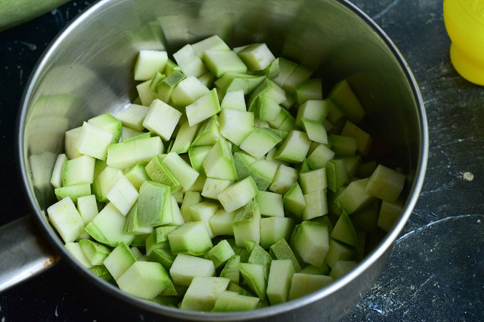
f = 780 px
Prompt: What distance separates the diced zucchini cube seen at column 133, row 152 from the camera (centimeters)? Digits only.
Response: 33.4

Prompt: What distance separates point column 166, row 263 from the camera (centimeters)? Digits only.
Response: 31.4

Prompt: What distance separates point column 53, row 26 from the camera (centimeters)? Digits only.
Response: 38.4

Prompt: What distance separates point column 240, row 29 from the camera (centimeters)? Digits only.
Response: 36.0

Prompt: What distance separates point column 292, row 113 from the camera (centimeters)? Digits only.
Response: 36.4

